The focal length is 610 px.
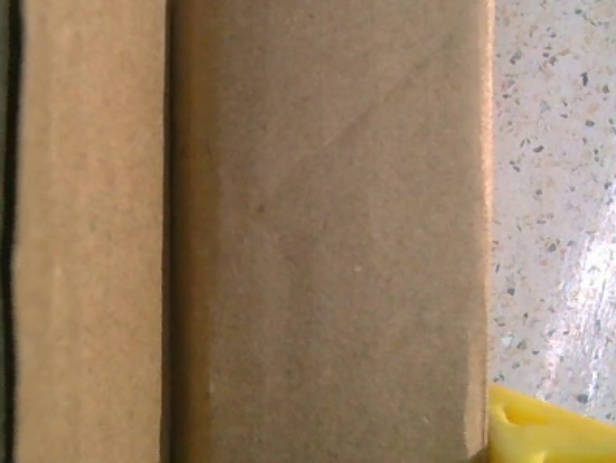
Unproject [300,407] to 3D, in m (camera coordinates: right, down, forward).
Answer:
(-0.001, 0.020, 0.071)

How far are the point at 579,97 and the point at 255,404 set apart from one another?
8.36 inches

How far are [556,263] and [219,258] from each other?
196 millimetres

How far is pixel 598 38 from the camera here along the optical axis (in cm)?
23.5

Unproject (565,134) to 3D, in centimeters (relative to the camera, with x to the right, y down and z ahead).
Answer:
(10.1, -3.8, 23.5)

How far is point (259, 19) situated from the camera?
68 millimetres

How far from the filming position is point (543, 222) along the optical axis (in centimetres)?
23.5

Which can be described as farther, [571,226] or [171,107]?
[571,226]

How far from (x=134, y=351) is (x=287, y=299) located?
1.8 centimetres

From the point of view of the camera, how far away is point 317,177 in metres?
0.069

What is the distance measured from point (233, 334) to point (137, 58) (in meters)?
0.032

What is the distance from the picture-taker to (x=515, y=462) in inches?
2.75

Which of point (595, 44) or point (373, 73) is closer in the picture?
point (373, 73)

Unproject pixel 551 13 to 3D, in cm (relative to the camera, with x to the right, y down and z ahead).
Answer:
(9.8, -8.7, 23.6)

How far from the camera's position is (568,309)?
23.4 centimetres

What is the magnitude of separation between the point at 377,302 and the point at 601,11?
0.220 m

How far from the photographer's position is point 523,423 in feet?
0.258

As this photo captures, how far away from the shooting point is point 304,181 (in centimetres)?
6.9

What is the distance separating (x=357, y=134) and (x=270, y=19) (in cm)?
1.7

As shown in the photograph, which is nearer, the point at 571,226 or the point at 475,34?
the point at 475,34

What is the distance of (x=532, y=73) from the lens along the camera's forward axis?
236 mm
